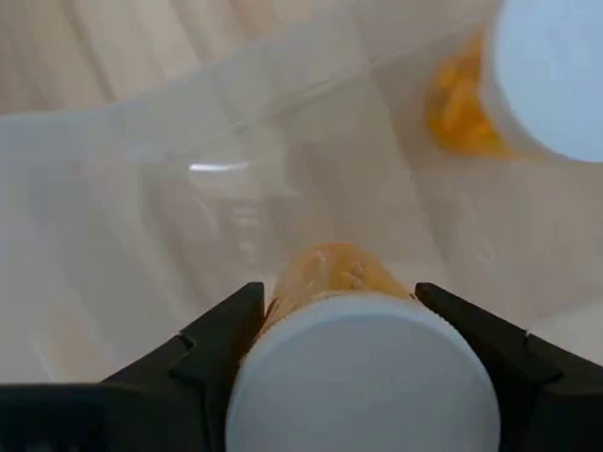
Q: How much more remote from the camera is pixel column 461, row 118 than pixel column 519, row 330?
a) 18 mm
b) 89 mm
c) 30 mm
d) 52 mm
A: d)
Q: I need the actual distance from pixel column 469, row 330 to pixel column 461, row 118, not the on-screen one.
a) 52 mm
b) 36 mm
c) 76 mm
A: c)
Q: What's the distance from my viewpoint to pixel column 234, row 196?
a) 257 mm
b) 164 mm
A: b)
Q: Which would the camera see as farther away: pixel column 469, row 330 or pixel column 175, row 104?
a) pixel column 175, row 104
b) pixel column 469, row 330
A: a)
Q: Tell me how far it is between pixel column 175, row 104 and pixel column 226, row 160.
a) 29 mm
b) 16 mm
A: a)
